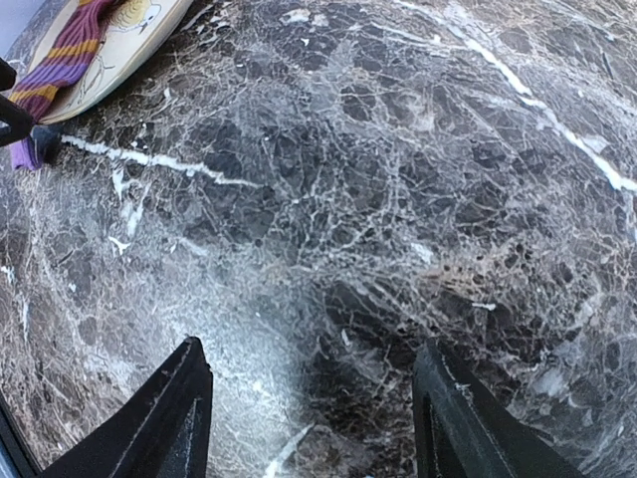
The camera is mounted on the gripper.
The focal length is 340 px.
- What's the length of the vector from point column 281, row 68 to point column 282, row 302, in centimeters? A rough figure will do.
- Approx. 11 centimeters.
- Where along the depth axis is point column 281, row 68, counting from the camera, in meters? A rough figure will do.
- Approx. 0.15 meters.
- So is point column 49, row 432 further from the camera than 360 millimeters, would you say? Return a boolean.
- False
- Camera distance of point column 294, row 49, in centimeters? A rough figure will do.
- Approx. 15 centimeters.
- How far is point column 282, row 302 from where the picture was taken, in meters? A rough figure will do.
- Approx. 0.13 meters.
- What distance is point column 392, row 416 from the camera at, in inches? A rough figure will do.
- Approx. 4 inches.
